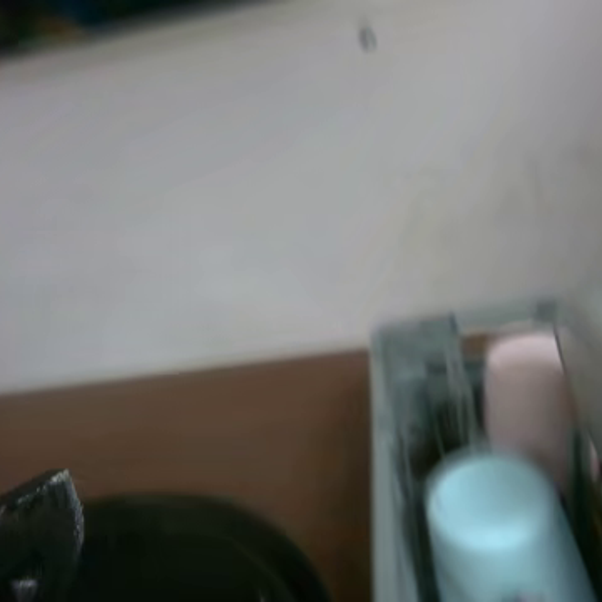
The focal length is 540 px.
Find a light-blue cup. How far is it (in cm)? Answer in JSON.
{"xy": [504, 549], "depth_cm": 21.5}
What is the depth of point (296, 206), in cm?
60.6
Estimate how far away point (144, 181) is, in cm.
60.9
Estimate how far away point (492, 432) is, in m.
0.350
